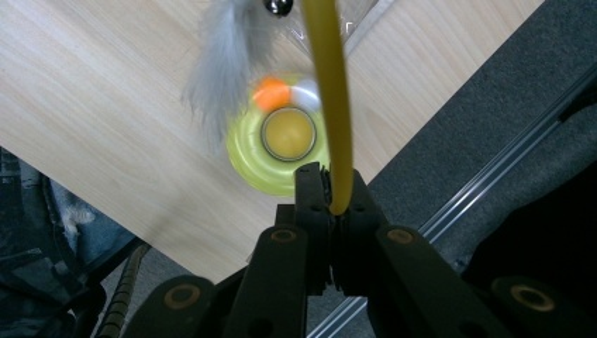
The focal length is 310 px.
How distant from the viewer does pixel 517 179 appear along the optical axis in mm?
1090

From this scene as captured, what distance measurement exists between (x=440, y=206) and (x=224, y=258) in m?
0.948

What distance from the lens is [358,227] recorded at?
7.8 centimetres

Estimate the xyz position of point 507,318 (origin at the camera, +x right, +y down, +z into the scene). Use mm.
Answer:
(36, 26, 52)

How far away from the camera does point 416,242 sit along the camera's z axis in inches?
2.70

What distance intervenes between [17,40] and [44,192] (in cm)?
13.8

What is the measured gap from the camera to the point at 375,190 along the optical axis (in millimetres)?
1044

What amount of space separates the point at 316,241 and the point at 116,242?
377 millimetres

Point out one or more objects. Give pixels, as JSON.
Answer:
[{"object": "grey feather tuft", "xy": [224, 66]}, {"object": "thin yellow wand", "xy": [331, 92]}]

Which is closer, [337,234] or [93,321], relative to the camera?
[337,234]

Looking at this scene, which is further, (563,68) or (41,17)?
(563,68)

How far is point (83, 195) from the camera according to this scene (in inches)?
11.64

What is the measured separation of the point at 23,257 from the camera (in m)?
0.299

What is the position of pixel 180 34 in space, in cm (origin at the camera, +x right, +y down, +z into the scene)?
(-10.4, -12.0, 27.1)

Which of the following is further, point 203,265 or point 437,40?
point 203,265

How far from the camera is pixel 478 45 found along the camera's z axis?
310 millimetres

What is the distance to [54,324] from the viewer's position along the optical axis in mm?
380

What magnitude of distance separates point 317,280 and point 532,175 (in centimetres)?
131.5
